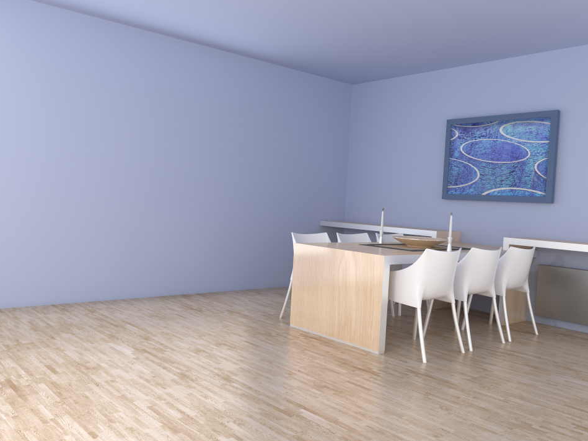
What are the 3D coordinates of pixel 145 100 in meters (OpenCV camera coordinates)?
(-1.50, -1.21, 5.56)

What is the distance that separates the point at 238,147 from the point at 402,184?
2058 millimetres

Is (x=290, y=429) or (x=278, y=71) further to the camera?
(x=278, y=71)

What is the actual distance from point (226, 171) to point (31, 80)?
7.10 ft

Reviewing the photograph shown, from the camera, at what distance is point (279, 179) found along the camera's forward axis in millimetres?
6729

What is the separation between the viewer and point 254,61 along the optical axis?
6385 millimetres

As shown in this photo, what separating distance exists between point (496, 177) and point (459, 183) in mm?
447

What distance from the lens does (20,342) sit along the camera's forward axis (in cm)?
380

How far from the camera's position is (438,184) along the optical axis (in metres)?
6.36

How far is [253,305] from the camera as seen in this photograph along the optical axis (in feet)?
18.3

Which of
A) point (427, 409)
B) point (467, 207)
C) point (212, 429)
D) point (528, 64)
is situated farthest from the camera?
point (467, 207)

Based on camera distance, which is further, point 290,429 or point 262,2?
point 262,2

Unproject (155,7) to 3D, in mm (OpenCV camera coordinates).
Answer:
(-1203, -1860, 4812)

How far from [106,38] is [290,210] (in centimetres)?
286

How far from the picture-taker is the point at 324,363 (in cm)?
368

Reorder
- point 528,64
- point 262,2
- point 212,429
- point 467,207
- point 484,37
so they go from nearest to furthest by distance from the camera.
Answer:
point 212,429 → point 262,2 → point 484,37 → point 528,64 → point 467,207

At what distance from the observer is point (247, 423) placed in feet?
8.62

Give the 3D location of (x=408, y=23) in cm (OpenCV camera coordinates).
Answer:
(101, -174, 483)

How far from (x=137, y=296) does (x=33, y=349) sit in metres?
1.99

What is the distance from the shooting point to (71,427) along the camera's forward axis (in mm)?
2485

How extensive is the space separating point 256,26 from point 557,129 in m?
3.07

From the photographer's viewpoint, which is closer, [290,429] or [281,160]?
[290,429]

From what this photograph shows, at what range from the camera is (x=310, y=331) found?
14.9 feet
